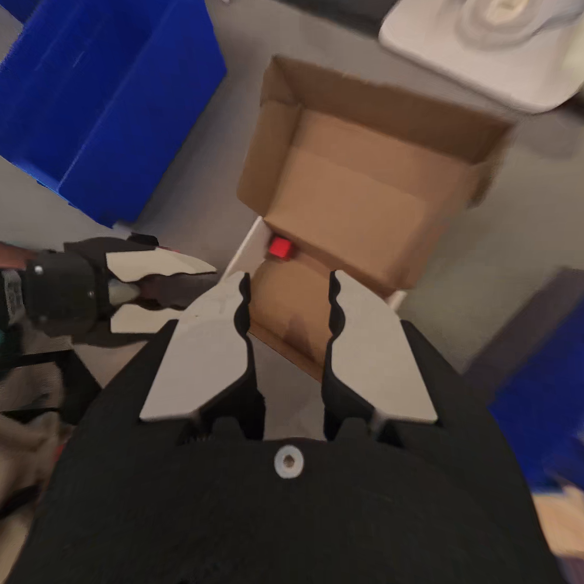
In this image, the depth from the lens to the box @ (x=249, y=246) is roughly 25.8 centimeters.
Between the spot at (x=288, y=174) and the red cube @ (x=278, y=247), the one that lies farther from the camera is the red cube @ (x=278, y=247).
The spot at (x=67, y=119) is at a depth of 37.9 centimeters.
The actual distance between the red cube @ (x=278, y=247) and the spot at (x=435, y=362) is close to 21.9 centimeters.
